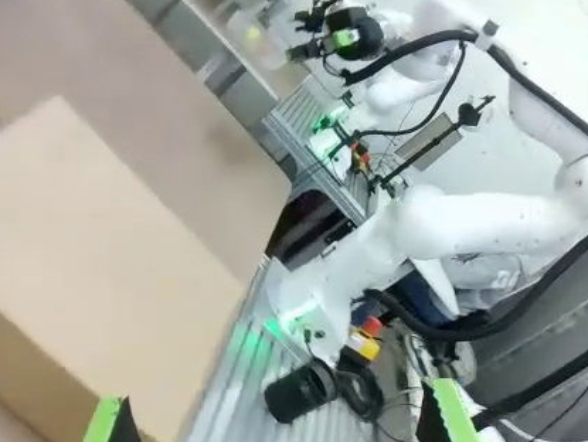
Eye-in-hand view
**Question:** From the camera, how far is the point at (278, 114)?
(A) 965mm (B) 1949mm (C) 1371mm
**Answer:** (B)

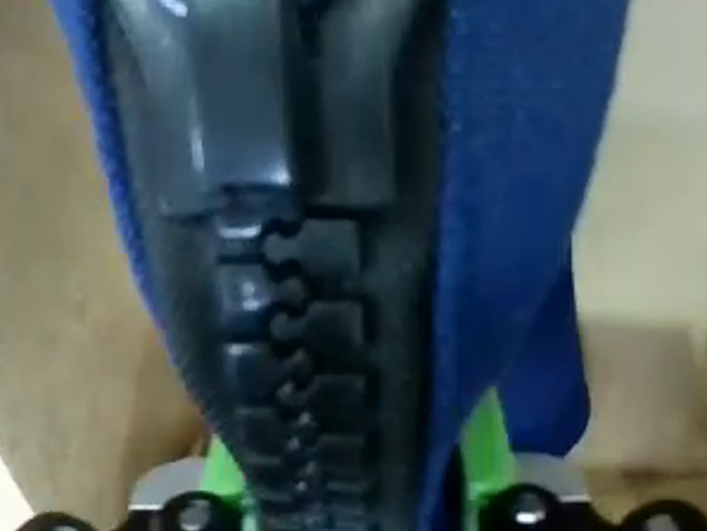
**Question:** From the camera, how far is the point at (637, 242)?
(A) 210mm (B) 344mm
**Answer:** (A)

